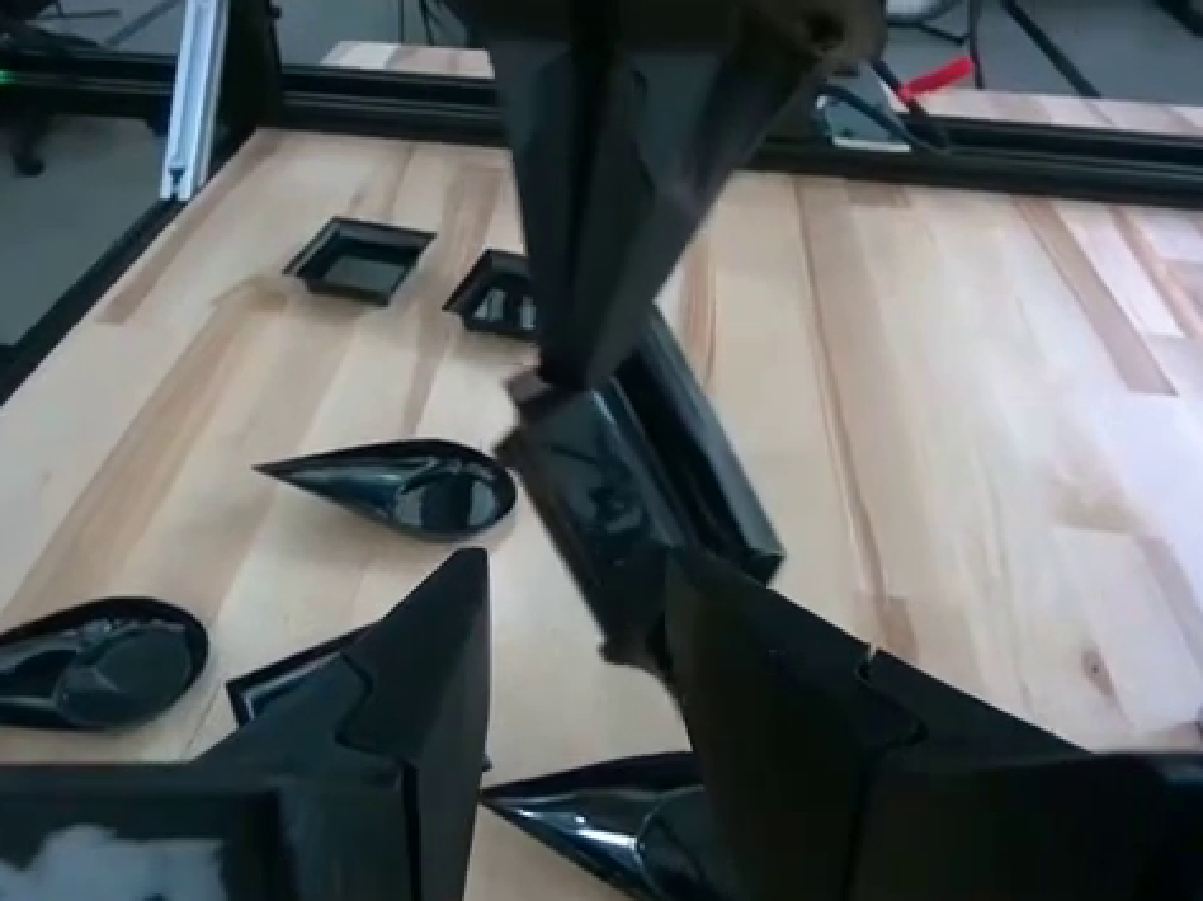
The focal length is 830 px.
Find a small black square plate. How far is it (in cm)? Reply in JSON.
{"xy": [356, 262], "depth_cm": 44.8}
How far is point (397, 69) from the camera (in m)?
0.621
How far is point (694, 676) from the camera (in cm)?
9.4
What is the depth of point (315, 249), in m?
0.449
